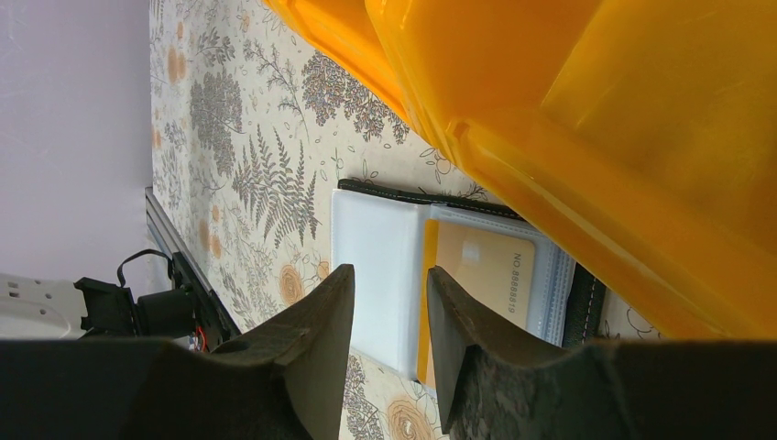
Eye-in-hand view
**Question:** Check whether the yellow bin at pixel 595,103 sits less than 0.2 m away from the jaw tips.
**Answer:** yes

